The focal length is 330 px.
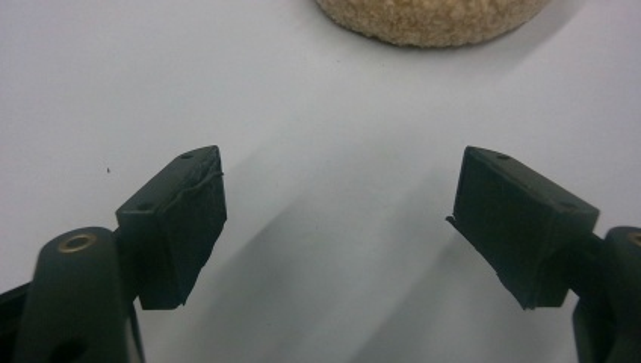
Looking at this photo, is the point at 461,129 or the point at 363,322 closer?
the point at 363,322

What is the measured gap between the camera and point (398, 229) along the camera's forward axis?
11.3cm

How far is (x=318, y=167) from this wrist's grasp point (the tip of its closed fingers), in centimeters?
2.0

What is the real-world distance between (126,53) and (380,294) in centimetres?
17.0

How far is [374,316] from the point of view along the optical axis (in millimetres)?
100

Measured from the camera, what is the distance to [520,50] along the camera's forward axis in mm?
150

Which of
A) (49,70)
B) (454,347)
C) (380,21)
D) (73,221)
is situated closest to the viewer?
(454,347)

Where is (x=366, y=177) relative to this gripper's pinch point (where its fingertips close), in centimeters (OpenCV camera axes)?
(1.2, 0.3, 1.6)

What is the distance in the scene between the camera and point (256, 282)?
0.353 feet

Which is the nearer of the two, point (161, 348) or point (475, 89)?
point (161, 348)

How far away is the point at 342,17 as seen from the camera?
0.507 feet

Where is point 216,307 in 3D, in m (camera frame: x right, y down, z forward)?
(-0.033, 0.040, 0.105)

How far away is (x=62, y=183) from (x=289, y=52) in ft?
0.372

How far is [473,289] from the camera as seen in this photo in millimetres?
102

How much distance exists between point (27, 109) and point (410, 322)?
0.190 m

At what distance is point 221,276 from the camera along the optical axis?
10.9cm

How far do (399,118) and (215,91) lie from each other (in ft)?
0.275

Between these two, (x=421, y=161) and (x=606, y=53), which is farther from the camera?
(x=606, y=53)

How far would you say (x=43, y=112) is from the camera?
5.98 inches

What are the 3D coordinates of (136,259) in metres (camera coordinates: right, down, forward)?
(-0.040, 0.017, 0.072)

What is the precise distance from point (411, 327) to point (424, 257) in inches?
0.87

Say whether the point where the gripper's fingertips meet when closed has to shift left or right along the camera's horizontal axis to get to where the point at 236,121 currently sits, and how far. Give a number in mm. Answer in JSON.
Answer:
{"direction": "left", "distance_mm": 41}

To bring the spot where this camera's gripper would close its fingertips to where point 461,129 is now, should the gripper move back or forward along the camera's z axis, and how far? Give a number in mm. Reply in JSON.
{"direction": "forward", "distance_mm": 23}

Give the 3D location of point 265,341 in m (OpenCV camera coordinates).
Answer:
(-0.017, 0.048, 0.099)

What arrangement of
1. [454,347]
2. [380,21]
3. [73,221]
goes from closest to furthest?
[454,347], [73,221], [380,21]

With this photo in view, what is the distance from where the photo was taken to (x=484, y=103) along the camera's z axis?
5.38 inches

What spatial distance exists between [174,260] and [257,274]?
39 mm
